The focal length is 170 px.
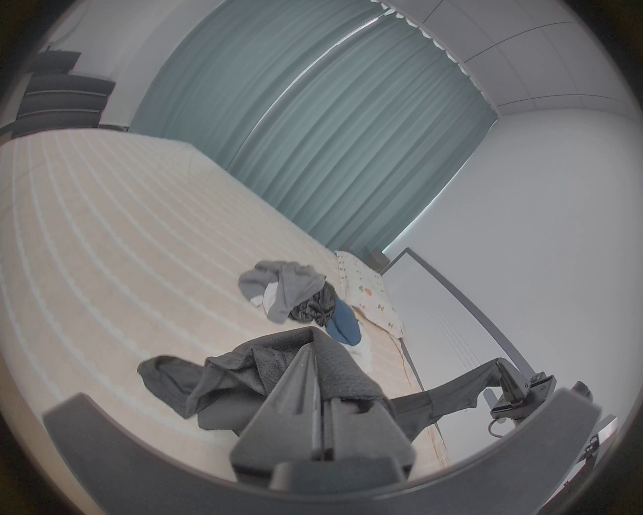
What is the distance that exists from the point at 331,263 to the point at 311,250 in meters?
0.172

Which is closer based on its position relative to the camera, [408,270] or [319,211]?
[408,270]

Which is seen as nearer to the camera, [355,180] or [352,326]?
[352,326]

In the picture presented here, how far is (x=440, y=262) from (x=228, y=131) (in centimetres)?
201.9

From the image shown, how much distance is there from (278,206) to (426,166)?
147.0 centimetres

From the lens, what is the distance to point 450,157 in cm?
133.9

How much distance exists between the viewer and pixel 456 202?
1.186m

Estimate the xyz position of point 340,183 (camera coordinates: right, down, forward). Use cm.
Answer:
(18.3, -65.4, 147.3)

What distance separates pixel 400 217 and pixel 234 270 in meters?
1.600

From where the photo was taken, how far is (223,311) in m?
0.359

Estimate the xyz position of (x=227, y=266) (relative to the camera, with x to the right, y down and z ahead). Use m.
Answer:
(-0.275, 0.029, 0.475)

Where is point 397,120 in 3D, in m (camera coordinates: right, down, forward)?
(0.689, -1.226, 1.226)

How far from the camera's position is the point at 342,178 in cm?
145.6

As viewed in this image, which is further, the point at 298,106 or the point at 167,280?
the point at 298,106

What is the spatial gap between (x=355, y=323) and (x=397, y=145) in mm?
1561

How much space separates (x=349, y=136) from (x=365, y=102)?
0.363m

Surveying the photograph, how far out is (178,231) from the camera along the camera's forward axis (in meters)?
0.420

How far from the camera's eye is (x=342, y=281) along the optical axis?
1.008 metres

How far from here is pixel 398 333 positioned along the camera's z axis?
2.880ft

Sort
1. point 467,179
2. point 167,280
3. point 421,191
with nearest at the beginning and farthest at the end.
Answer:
point 167,280
point 467,179
point 421,191

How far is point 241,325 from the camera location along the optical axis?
1.202ft

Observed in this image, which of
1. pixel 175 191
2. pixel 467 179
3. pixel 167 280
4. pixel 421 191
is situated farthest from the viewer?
pixel 421 191

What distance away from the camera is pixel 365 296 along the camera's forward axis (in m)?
0.862
